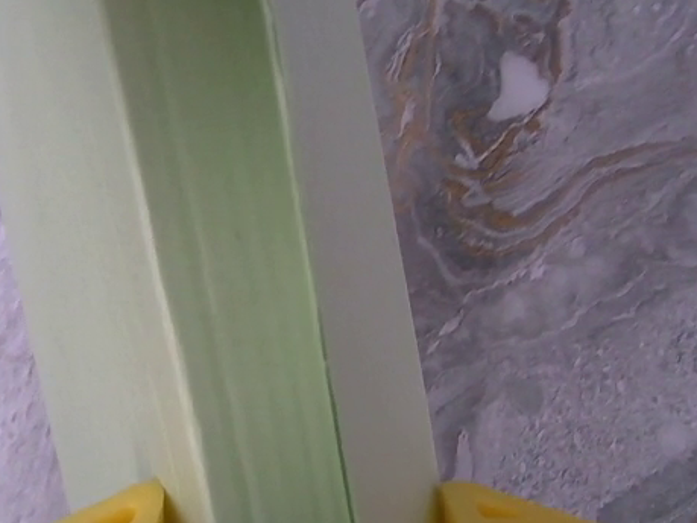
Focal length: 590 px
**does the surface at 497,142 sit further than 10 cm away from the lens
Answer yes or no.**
yes

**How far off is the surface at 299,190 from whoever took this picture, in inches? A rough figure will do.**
3 in.

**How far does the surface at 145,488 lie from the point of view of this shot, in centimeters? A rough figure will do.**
Estimated at 8 cm.

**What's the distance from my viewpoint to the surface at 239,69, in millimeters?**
Around 66 mm.

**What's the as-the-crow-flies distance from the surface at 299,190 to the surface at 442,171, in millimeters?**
~127 mm

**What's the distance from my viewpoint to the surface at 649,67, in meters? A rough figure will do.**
Its depth is about 0.20 m.

